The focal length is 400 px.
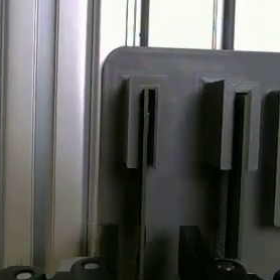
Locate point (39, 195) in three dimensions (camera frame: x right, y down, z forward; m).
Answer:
(-0.046, 0.026, 0.180)

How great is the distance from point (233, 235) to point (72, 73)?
0.099 m

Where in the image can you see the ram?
(145, 160)

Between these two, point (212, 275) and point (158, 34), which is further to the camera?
point (158, 34)

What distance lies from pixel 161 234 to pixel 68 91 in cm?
7.6

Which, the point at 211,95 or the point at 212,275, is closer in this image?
the point at 212,275

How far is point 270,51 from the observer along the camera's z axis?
7.24 inches

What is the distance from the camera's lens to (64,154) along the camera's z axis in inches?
7.04

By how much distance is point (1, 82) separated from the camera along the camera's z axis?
175 mm

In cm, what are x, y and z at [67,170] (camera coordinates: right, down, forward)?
(-3.3, 1.4, 17.9)

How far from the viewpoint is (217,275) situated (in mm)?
107

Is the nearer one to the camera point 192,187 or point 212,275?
point 212,275

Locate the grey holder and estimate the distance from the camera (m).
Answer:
[191, 73], 0.178 m

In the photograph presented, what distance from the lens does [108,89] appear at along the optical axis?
175mm

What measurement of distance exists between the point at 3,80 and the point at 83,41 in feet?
0.130

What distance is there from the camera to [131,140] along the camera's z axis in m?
0.156

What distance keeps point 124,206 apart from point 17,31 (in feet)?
0.301

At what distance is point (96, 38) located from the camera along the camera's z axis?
17.8 centimetres

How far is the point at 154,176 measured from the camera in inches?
6.97
